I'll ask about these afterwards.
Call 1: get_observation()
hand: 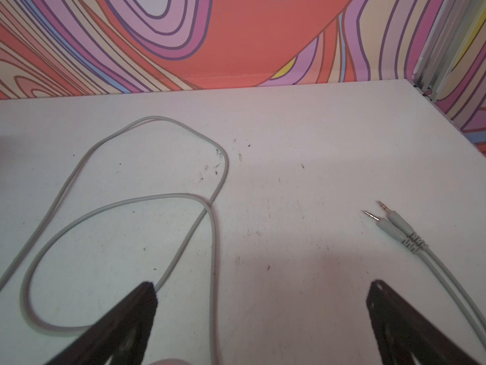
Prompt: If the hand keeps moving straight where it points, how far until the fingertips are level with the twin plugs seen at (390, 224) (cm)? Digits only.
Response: 8.8

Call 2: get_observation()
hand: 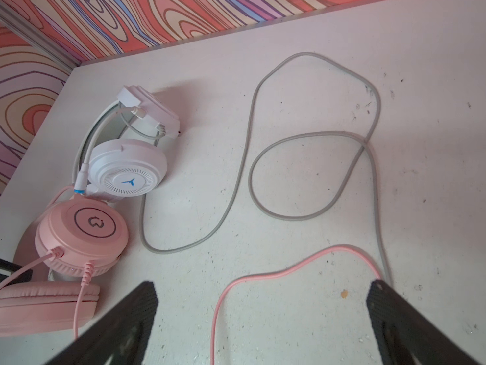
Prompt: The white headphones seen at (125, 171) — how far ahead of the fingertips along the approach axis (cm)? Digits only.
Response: 20.0

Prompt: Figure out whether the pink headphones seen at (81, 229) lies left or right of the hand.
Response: left

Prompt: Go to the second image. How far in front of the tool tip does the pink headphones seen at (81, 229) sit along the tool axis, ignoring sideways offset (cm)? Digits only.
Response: 15.8

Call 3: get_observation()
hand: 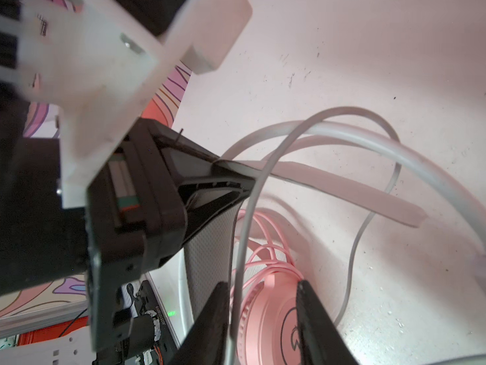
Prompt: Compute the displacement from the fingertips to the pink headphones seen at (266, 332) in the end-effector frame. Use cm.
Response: 0.7 to the right, 13.6 down, 5.8 forward

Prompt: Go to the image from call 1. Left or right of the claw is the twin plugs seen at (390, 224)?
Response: right

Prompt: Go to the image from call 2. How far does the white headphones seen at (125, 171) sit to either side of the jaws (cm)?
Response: 17.6 to the left

